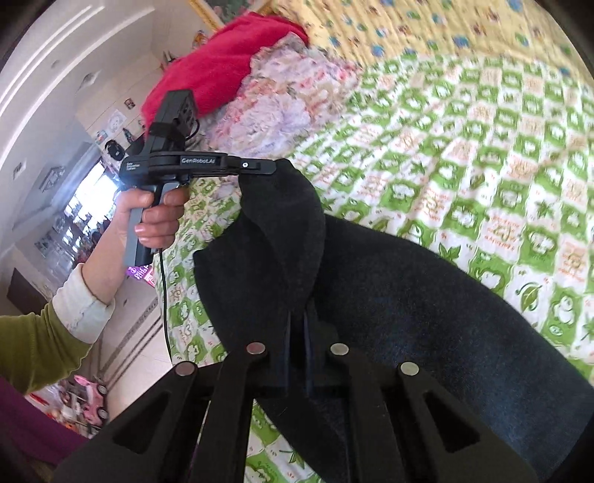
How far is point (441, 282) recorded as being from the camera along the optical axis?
13.1 cm

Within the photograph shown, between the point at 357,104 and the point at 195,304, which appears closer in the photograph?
the point at 195,304

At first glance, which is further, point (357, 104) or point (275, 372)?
point (357, 104)

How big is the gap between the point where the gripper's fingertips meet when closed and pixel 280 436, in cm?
11.4

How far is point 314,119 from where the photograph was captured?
1.447ft

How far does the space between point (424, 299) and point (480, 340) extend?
49 millimetres

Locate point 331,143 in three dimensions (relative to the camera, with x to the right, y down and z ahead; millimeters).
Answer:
(60, -167, 350)

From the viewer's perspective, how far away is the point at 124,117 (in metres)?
1.84

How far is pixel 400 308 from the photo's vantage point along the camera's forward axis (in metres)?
0.13

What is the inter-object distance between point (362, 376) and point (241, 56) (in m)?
0.64

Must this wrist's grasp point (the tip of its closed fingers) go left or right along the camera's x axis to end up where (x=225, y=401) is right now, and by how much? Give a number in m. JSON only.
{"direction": "left", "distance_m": 0.022}

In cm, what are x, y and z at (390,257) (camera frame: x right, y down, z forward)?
(7.1, 0.9, 16.1)

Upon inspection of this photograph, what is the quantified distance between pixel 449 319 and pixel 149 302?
8.570 ft

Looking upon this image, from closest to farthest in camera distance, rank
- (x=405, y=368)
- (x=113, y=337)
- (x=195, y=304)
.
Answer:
(x=405, y=368) → (x=195, y=304) → (x=113, y=337)

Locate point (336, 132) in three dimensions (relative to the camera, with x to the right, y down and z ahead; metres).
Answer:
(0.072, -0.196, 0.360)

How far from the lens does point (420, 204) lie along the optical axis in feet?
0.65

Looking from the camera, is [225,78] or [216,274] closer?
[216,274]

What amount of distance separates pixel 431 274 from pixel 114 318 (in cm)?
359.4

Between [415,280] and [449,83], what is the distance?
36.3 centimetres

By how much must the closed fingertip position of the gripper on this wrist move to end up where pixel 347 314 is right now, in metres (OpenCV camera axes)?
(0.034, 0.010, 0.017)

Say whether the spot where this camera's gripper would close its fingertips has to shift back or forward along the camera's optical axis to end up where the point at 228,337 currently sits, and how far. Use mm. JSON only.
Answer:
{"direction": "forward", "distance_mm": 71}

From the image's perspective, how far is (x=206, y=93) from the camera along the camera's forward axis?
0.42m

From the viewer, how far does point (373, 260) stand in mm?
164

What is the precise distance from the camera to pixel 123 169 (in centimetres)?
18.3

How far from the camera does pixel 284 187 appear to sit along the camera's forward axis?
0.769ft

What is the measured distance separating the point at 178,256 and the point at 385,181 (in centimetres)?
36.9

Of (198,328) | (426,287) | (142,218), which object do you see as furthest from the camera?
(198,328)
